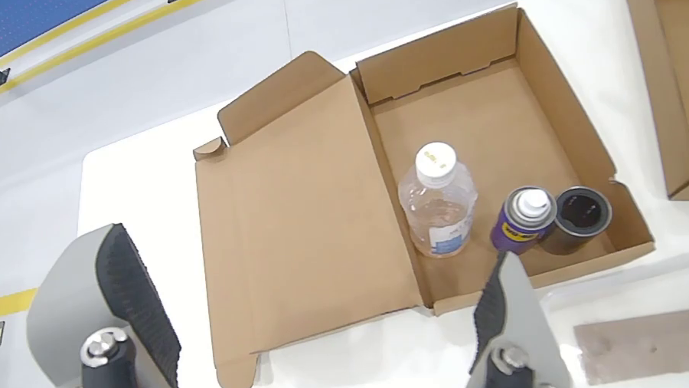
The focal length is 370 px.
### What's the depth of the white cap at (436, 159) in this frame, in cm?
27.4 centimetres.

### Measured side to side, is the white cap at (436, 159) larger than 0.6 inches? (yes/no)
Yes.

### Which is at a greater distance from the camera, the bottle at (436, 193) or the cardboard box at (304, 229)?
The cardboard box.

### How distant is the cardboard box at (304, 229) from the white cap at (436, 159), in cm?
21.2 centimetres.

